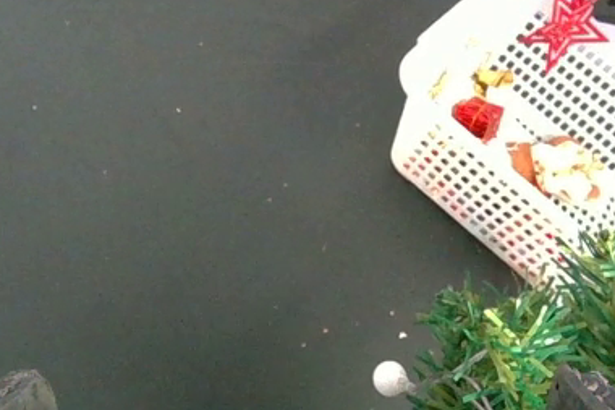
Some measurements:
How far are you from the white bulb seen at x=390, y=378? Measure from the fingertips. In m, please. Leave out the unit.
0.208
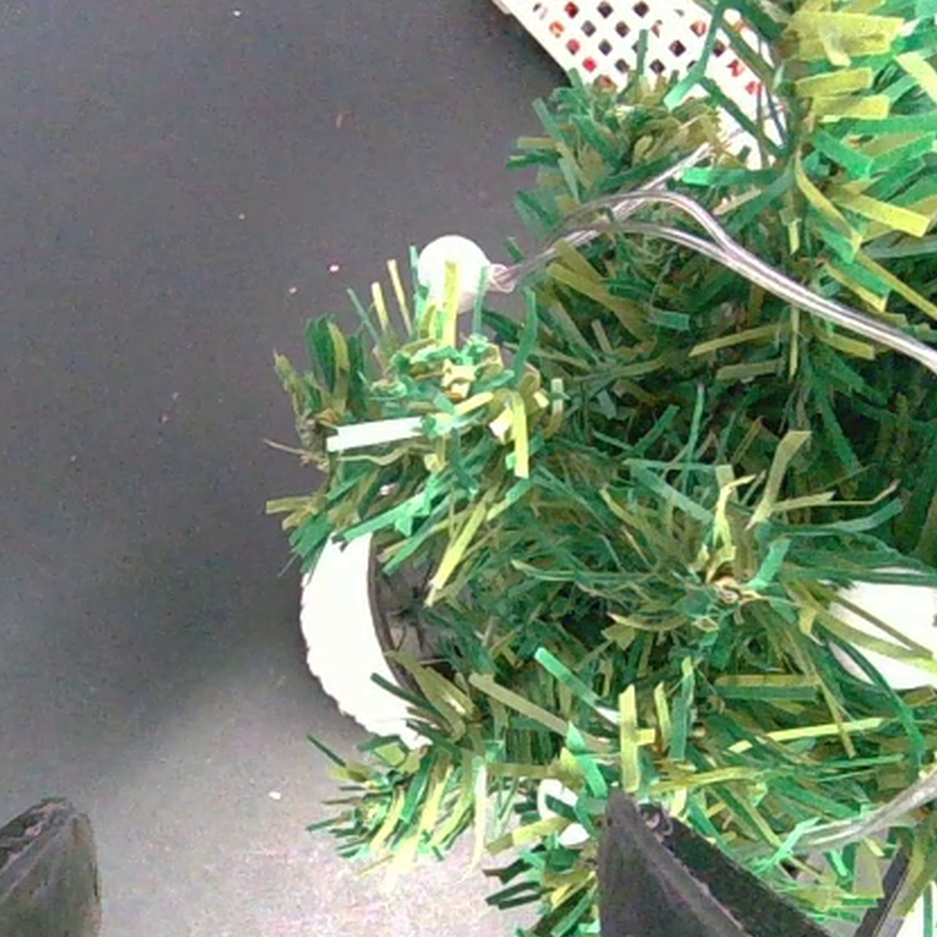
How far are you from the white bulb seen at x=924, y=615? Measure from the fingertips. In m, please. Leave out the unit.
0.063
